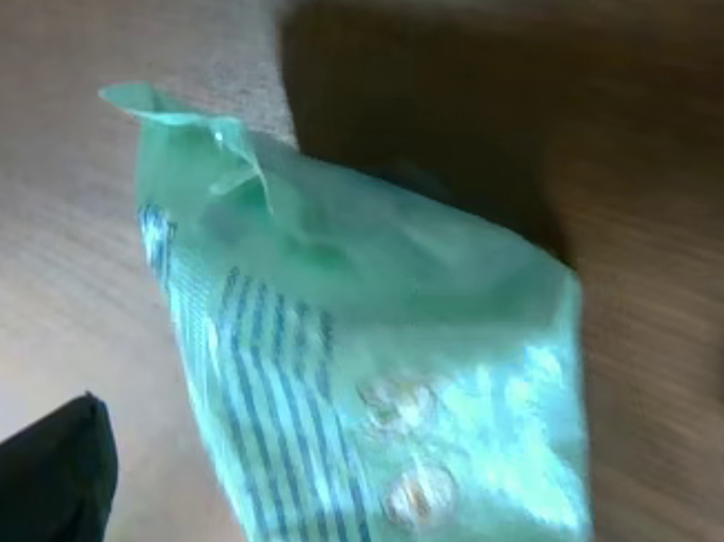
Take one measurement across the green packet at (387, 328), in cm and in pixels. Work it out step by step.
Real size ≈ 6.0 cm
Edge pixels: (179, 338), (578, 319)
Size in pixels = sqrt((578 - 179)^2 + (338 - 319)^2) = 399 px
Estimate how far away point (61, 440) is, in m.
0.085
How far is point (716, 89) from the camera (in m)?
0.088
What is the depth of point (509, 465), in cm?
10.2
